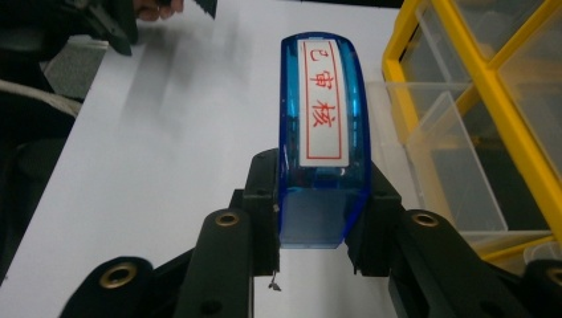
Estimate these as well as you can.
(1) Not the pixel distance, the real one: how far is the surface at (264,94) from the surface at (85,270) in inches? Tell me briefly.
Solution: My estimate is 9.5 inches.
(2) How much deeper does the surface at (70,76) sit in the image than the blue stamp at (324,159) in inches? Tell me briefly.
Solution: The gap is 41.4 inches.
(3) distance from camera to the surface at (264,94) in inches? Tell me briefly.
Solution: Its depth is about 13.3 inches.
